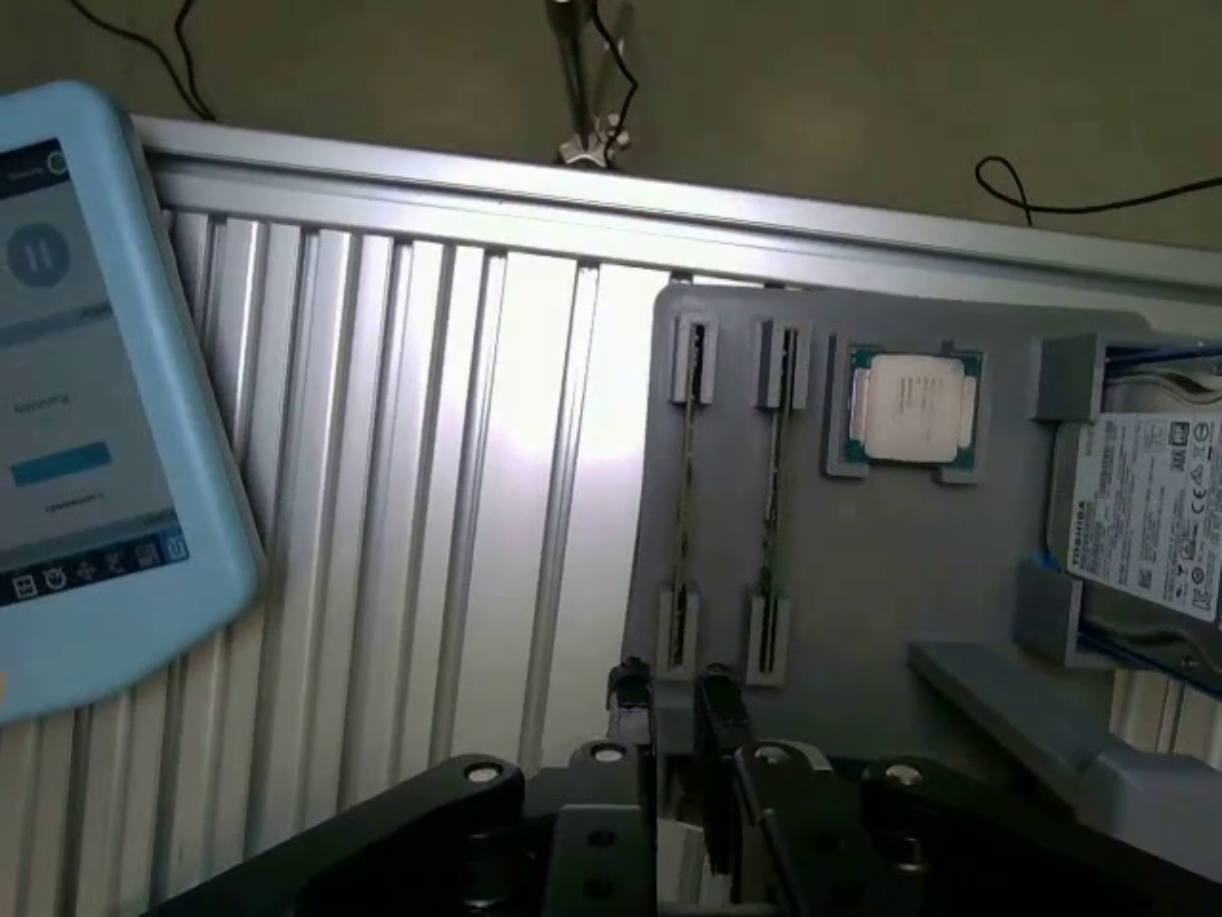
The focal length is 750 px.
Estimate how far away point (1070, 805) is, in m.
0.200
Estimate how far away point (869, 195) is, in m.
1.148
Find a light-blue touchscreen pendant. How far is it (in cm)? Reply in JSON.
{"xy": [86, 383], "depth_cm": 28.3}
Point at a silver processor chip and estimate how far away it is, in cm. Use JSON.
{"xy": [911, 409], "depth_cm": 29.6}
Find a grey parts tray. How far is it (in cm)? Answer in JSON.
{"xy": [860, 612], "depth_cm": 31.4}
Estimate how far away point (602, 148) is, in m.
0.789
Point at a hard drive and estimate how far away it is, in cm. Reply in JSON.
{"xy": [1156, 505], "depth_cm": 24.3}
